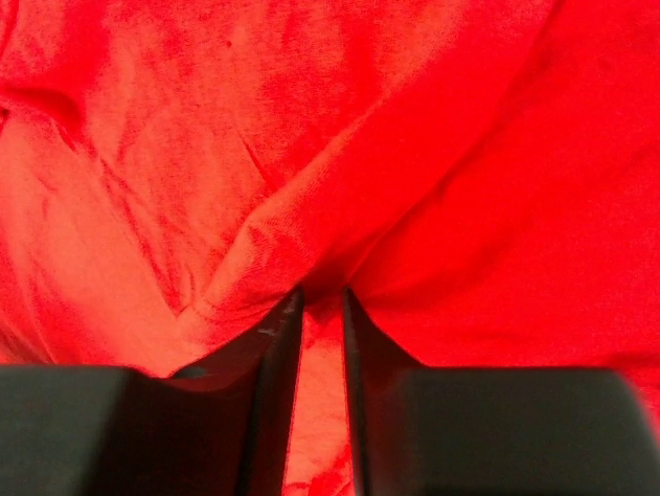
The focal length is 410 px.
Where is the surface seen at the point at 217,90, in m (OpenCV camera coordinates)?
(-0.035, -0.048, 0.126)

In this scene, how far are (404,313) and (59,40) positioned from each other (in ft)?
0.481

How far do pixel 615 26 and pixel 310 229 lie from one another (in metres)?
0.090

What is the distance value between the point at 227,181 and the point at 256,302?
47 mm

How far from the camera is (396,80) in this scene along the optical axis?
0.350 feet

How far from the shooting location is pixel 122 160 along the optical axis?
153 mm

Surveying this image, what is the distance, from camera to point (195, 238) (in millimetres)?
159

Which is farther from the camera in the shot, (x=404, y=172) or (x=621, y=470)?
(x=404, y=172)

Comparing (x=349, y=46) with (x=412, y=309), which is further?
(x=412, y=309)

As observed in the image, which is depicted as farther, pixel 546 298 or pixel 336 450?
pixel 336 450

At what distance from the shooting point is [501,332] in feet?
0.438

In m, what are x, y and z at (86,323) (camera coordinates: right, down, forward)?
(-0.130, 0.040, 0.219)

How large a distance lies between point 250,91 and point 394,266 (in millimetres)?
71

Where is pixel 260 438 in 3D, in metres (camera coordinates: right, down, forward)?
(-0.016, 0.043, 0.093)

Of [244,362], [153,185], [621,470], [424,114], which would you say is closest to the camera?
[621,470]

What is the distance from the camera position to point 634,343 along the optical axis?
0.120m

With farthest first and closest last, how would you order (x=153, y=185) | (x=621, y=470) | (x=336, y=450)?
(x=336, y=450), (x=153, y=185), (x=621, y=470)

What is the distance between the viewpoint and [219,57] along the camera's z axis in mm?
121

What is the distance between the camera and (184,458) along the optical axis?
0.056 meters

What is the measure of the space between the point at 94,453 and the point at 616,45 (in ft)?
0.386

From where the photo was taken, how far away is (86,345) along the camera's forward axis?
0.231 m

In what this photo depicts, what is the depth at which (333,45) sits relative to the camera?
10.8cm

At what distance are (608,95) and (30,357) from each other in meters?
0.324
